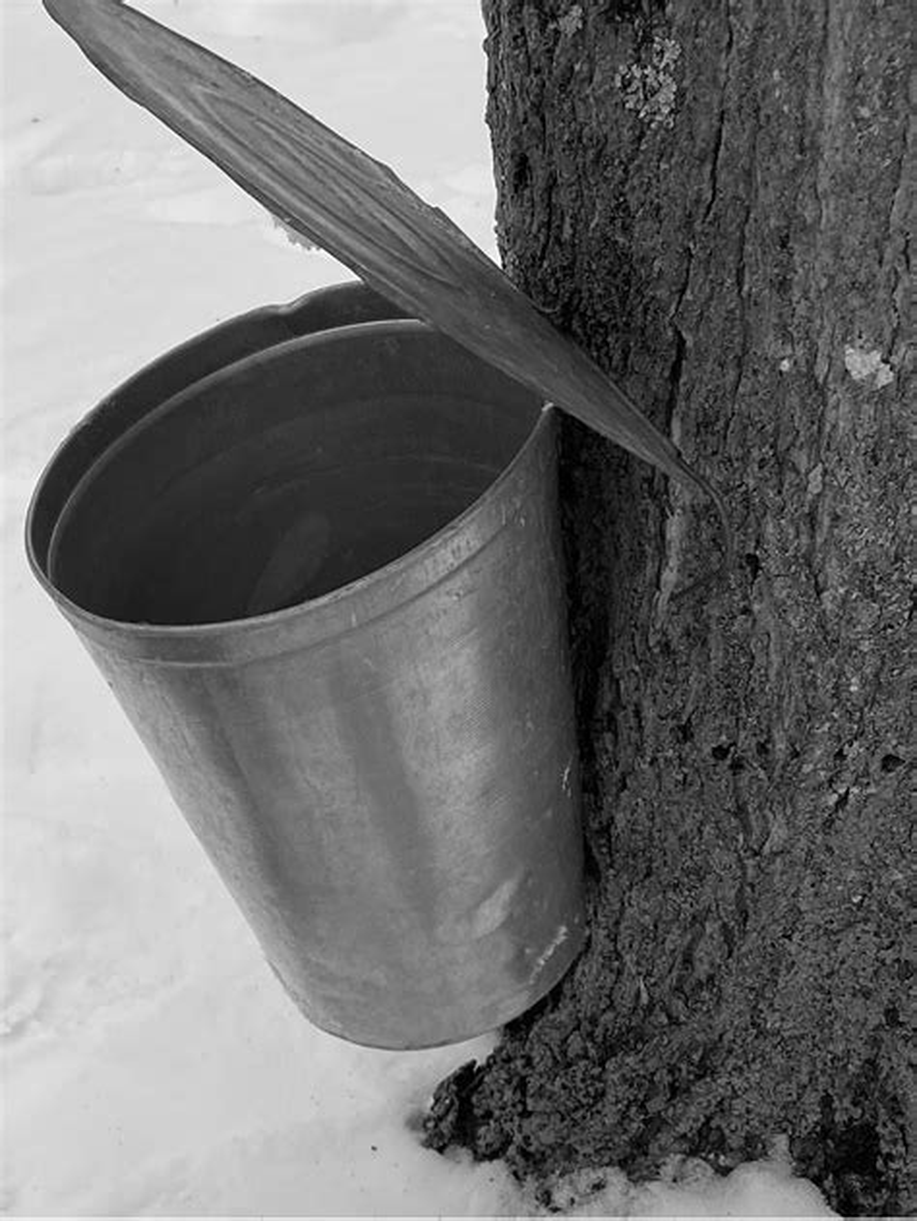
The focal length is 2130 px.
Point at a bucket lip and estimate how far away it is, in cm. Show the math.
Position in the image: (300, 608)
Endpoints: (49, 593), (552, 422)
Apparent size = √((552 − 49)² + (593 − 422)²) = 531 px
True size ≈ 23.8 cm
Distance = focal length × true size / apparent size = 2130 × 23.8 / 531 = 95.5 cm
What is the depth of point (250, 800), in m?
1.030
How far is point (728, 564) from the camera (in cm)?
104.5
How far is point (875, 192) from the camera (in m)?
0.920
